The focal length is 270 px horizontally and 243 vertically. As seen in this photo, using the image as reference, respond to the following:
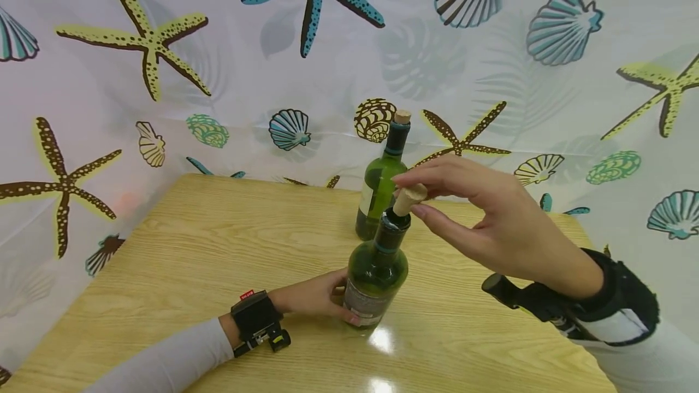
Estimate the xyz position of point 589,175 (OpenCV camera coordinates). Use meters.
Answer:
(0.518, -0.049, 0.588)

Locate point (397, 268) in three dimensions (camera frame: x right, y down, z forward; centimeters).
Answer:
(5.9, 9.6, 32.7)

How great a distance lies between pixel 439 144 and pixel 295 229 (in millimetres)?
356

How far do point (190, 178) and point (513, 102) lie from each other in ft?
2.368

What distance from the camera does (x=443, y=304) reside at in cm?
49.4

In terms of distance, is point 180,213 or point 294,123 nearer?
point 294,123

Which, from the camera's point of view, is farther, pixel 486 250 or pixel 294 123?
pixel 294 123

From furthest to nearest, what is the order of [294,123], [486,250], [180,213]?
[180,213] → [294,123] → [486,250]

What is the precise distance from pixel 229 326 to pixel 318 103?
1.368 ft

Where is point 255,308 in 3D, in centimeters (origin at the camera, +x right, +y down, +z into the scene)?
(-15.0, 20.2, 44.4)

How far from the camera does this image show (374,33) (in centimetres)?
40.7

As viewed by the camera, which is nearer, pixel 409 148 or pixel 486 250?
pixel 486 250

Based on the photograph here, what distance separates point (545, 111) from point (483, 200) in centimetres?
42.1

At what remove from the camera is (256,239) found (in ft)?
1.875

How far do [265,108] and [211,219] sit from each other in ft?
0.958

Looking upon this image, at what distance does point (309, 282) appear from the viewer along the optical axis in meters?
0.397

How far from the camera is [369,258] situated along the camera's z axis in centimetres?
31.6

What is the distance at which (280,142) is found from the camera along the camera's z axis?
578 mm

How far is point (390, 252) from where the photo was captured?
0.958ft

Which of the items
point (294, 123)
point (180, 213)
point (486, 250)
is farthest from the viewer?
point (180, 213)

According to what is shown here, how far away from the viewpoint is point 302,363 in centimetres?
41.7

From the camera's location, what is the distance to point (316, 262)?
539 mm

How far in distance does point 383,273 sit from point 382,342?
198mm
